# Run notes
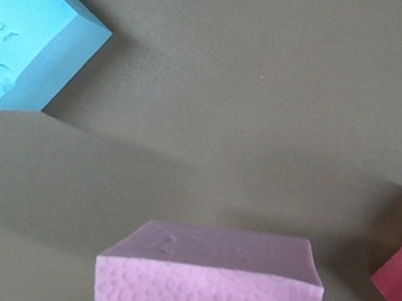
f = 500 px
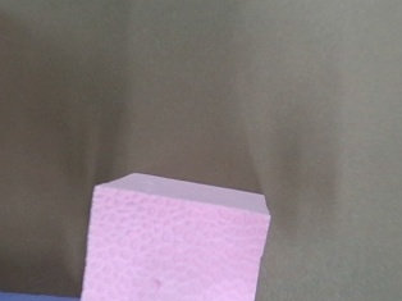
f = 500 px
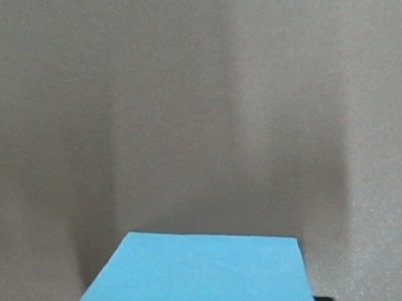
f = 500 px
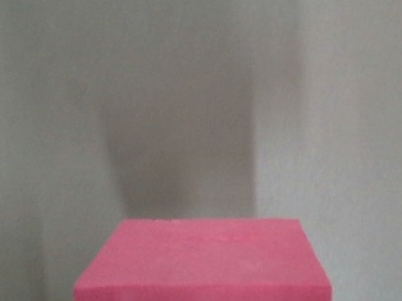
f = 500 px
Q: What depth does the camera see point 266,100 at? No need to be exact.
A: 0.24 meters
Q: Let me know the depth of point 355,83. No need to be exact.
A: 0.24 meters
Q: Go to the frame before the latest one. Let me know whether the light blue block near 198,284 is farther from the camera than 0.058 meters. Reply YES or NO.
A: YES
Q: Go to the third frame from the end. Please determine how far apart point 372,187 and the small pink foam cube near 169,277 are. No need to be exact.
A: 0.11 meters
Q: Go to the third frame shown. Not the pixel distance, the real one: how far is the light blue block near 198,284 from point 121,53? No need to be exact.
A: 0.08 meters
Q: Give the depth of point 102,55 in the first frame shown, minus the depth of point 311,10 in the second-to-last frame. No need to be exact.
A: 0.12 meters
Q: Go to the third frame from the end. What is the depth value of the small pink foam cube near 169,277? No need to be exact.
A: 0.15 meters
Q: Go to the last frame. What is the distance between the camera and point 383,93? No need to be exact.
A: 0.24 meters
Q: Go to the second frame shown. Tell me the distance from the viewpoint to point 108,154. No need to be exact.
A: 0.23 meters
